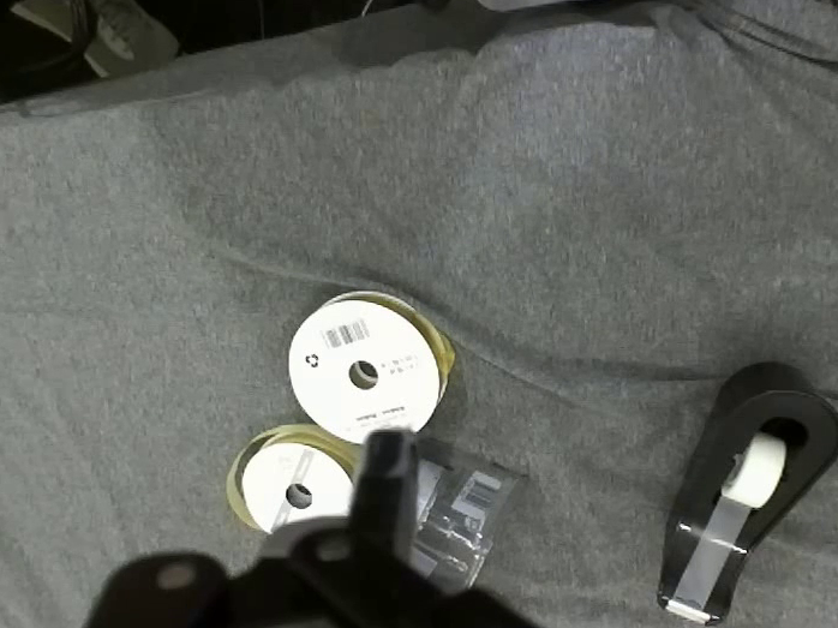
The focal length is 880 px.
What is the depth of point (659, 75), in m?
0.484
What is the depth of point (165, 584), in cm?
10.5
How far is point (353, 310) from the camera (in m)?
0.549
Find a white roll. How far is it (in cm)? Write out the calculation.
Position in the image: (753, 480)
Opposite edges: (741, 502), (776, 438)
Span in pixels = √((776 - 741)² + (502 - 438)²) = 73 px
Actual span ≈ 4.3 cm
Depth = focal length × actual span / span in pixels = 880 × 4.3 / 73 = 51.8 cm
